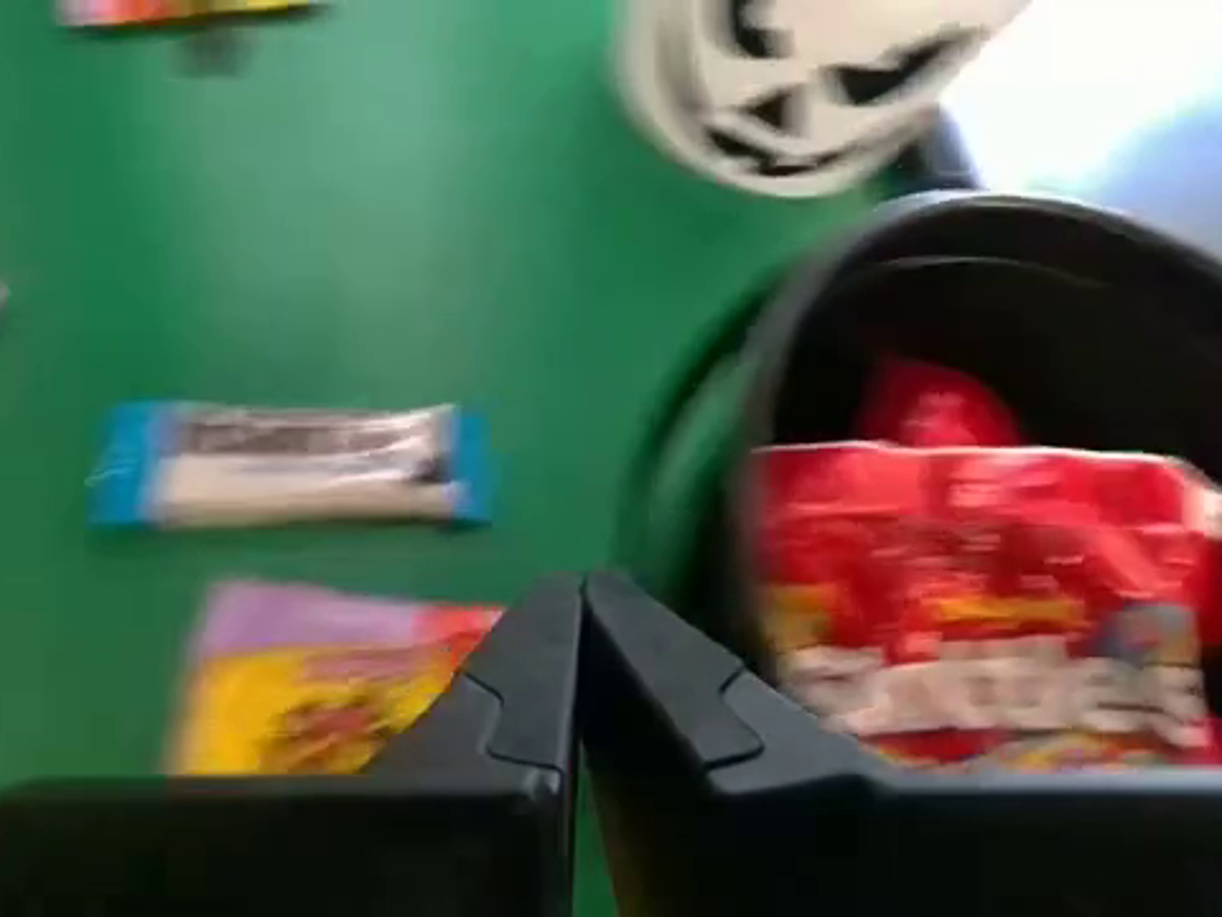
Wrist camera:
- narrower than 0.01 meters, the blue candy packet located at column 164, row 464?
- No
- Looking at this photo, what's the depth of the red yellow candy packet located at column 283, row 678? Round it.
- About 0.18 meters.
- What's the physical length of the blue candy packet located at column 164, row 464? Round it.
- Roughly 0.10 meters.
